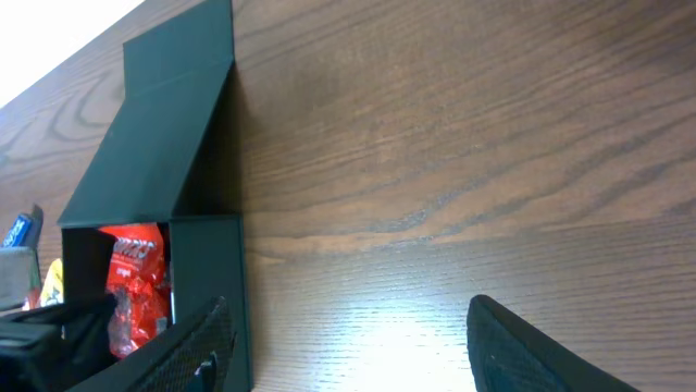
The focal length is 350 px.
With the gripper camera fixed, should the box at (x=158, y=179) be shifted right or left to centre it horizontally? right
Would the red snack packet remain out of reach after the fingertips travel 50 cm straight toward it? Reply YES or NO. NO
Which direction on screen, down or up, brings the red snack packet to the box at (x=158, y=179)? up
